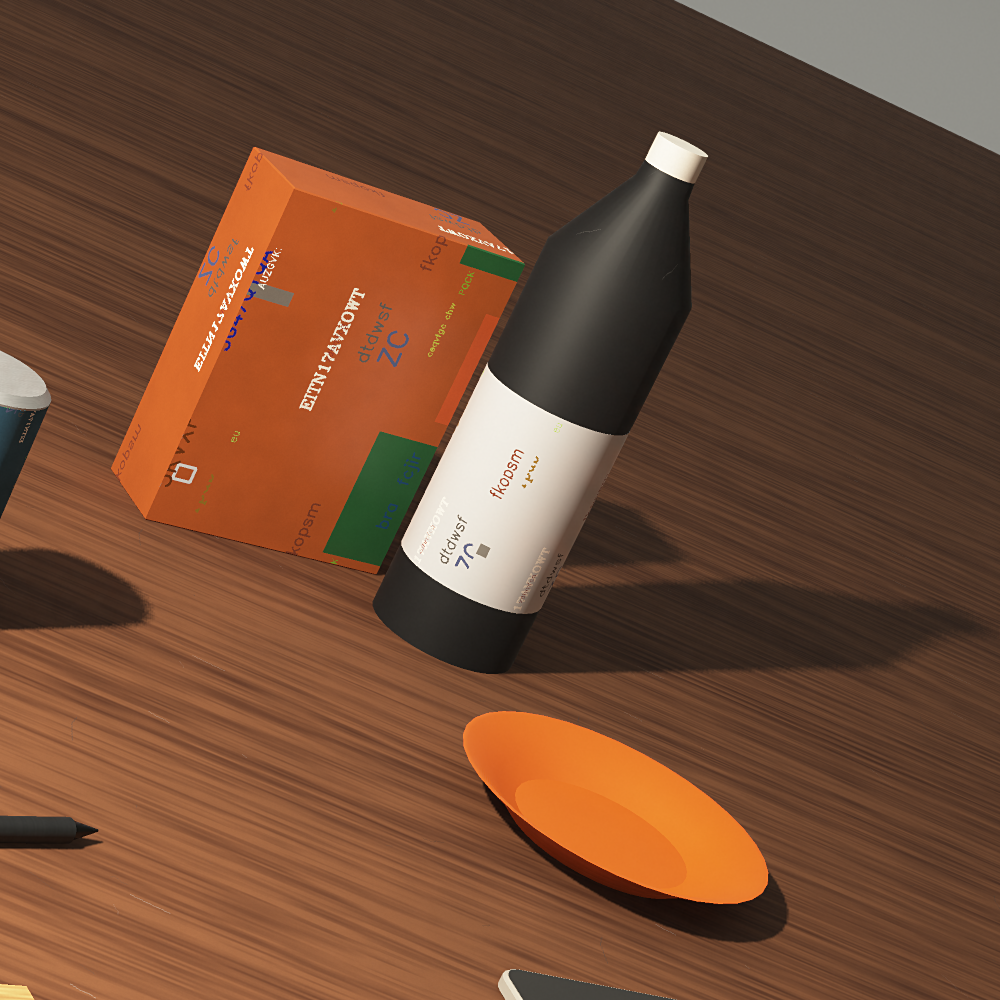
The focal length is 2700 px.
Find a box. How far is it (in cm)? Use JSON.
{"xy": [314, 365], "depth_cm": 149.8}
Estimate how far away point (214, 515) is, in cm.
151.6
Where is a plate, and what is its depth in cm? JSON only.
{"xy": [613, 811], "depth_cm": 140.5}
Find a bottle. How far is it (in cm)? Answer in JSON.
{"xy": [547, 420], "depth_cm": 146.2}
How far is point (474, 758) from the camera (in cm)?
134.1
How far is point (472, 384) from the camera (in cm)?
207.5
